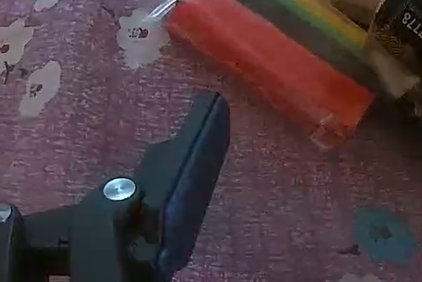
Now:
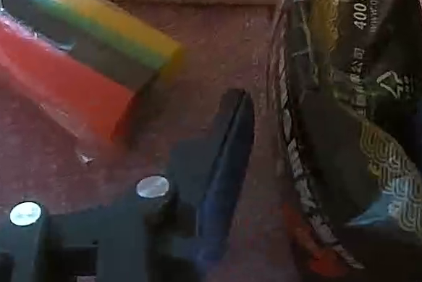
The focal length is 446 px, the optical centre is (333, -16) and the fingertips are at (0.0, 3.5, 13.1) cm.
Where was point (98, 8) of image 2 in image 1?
[333, 17]
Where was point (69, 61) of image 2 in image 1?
[317, 61]
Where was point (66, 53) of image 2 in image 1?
[312, 52]
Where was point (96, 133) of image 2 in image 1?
[343, 127]
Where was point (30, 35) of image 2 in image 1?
[264, 23]
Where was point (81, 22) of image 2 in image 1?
[326, 27]
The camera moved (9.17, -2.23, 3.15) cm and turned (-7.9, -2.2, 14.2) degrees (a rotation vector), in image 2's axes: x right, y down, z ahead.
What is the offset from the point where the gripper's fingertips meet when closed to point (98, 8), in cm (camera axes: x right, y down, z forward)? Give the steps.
In image 1: (333, 17)
Lens distortion: too large to triangulate
Depth ~ 14.7 cm
Right of the camera ~ -8.6 cm
Down from the camera ~ 0.9 cm
From the fingertips = (right, down, depth) - fingertips = (-8.6, 0.9, 14.7) - (0.0, 3.5, 13.1) = (-8.6, -2.6, 1.6) cm
If I closed now, would that point be between the fingertips? no
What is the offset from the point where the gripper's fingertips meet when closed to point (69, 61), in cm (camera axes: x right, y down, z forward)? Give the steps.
In image 1: (317, 61)
Lens distortion: too large to triangulate
Depth ~ 13.2 cm
Right of the camera ~ -9.0 cm
Down from the camera ~ 2.7 cm
From the fingertips = (right, down, depth) - fingertips = (-9.0, 2.7, 13.2) - (0.0, 3.5, 13.1) = (-9.0, -0.8, 0.1) cm
If I closed now, would that point be between the fingertips? no
